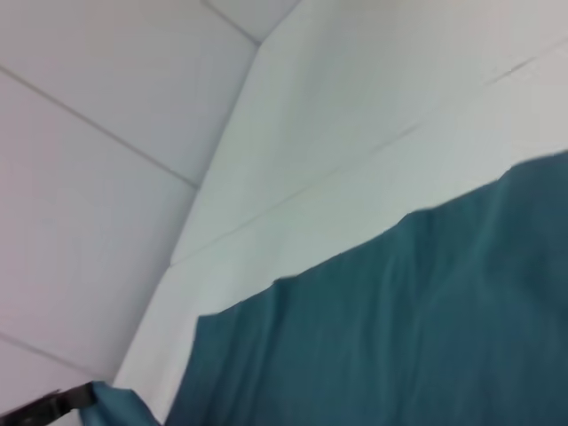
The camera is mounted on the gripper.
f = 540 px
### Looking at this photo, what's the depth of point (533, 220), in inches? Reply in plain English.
Looking through the camera, point (533, 220) is about 12.9 inches away.

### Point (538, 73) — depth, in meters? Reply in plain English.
Point (538, 73) lies at roughly 0.397 meters from the camera.

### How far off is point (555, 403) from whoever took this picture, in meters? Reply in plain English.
Relative to the camera, point (555, 403) sits at a depth of 0.258 meters.

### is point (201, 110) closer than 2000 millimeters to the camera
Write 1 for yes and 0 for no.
1

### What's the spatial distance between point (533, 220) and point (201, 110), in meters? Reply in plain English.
The distance of point (533, 220) from point (201, 110) is about 0.868 meters.

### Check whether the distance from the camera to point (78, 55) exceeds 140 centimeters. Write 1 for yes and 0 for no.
0

